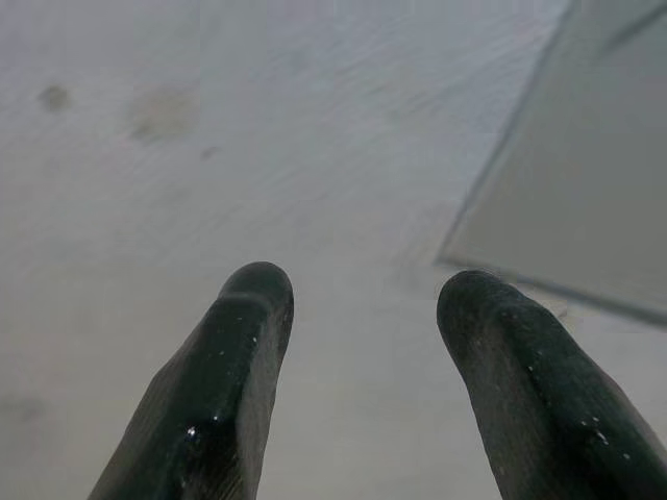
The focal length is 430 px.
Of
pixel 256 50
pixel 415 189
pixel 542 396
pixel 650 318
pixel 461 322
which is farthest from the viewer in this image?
pixel 650 318

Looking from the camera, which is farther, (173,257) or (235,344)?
(173,257)

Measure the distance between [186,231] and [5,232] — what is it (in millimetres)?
79

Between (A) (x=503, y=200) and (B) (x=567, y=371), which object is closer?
(B) (x=567, y=371)

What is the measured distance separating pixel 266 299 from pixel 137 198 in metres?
0.135

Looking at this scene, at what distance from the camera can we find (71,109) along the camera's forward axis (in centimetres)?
16.7

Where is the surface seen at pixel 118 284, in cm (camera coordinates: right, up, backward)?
(-10.8, -1.7, -20.9)

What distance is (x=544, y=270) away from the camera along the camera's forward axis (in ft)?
0.743

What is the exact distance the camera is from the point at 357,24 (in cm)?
16.2

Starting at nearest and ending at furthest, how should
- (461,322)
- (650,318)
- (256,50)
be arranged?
(461,322), (256,50), (650,318)

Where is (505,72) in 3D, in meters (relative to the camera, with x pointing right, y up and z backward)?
(0.070, 0.074, -0.175)

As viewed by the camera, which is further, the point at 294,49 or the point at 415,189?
the point at 415,189

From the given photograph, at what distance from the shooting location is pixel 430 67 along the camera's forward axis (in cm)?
17.2

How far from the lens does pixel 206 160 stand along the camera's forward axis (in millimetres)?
183

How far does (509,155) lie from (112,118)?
0.171 m

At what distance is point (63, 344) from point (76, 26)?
0.158 metres

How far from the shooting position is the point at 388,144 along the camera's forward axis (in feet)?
0.614

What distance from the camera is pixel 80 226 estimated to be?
19.2 cm

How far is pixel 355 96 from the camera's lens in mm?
175

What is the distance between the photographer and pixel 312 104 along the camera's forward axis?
0.175 meters

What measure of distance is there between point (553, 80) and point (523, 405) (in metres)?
0.160

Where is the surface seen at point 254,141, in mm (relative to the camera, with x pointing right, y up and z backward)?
(-35, 47, -181)

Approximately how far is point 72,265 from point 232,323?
17.1 cm
